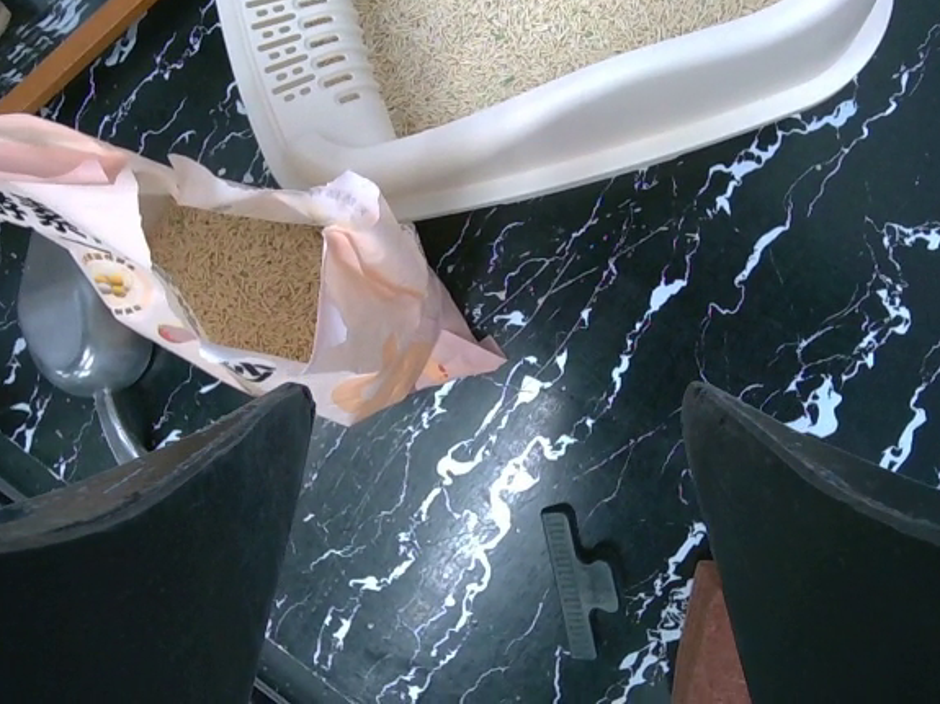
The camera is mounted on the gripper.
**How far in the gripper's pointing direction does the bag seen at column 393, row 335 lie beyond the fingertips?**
About 9.3cm

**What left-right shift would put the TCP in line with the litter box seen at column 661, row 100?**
7.7cm to the right

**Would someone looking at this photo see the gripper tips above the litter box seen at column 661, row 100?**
No

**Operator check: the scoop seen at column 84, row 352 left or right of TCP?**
Left

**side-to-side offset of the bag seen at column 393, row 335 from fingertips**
4.7cm to the left

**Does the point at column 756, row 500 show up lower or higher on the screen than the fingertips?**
Lower

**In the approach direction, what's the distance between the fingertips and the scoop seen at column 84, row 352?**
About 17.7cm

